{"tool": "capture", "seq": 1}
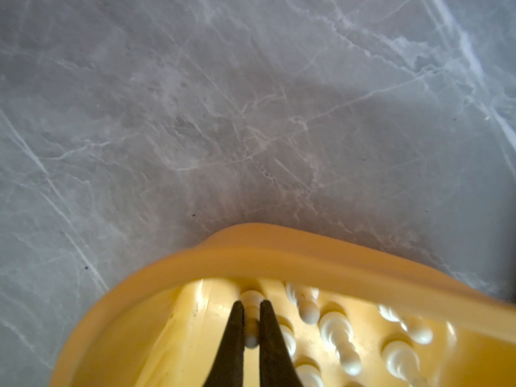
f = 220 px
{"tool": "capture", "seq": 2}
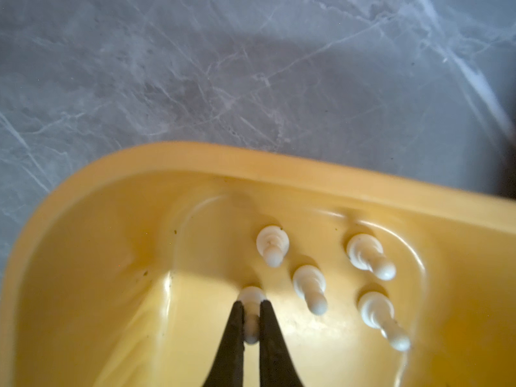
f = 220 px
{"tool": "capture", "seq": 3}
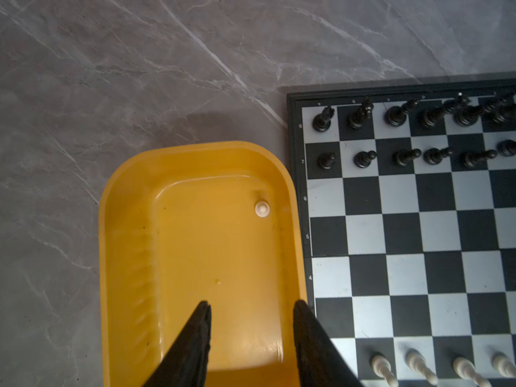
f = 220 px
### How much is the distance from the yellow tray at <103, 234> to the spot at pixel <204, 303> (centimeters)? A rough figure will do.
13 cm

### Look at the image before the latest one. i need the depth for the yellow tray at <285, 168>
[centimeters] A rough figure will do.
4 cm

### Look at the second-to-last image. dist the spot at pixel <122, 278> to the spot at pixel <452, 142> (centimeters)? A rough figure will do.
16 cm

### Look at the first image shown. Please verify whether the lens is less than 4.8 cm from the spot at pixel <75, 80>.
no

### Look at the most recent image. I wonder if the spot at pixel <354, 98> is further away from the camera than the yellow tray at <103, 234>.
yes

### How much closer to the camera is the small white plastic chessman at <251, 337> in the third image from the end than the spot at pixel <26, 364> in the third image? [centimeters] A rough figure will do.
15 cm

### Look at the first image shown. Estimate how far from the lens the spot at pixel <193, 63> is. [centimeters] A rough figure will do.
10 cm

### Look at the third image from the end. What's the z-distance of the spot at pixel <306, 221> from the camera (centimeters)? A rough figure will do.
11 cm

